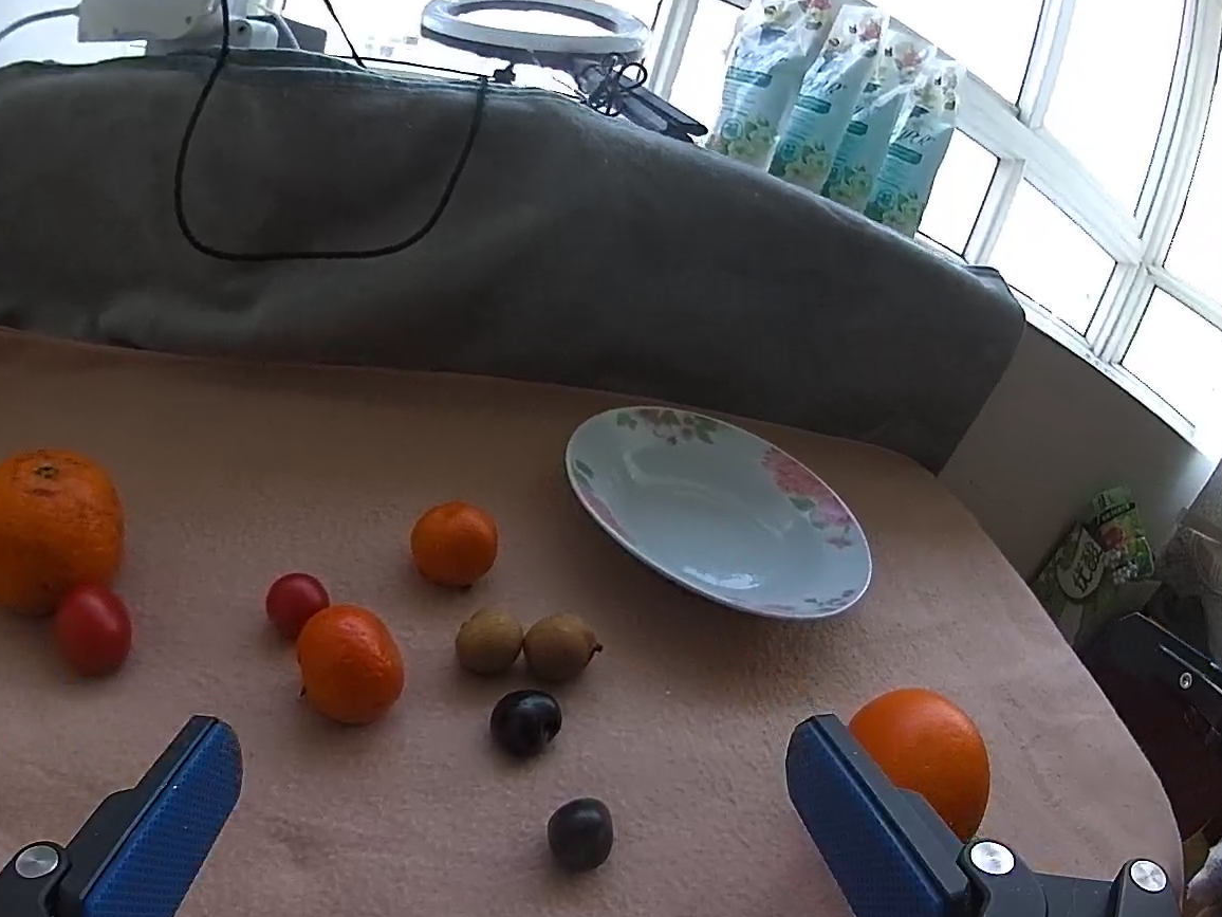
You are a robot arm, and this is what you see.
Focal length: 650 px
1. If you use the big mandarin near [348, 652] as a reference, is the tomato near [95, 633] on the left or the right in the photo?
left
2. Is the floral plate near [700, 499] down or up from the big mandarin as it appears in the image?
up
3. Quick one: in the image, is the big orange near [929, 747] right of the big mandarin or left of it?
right
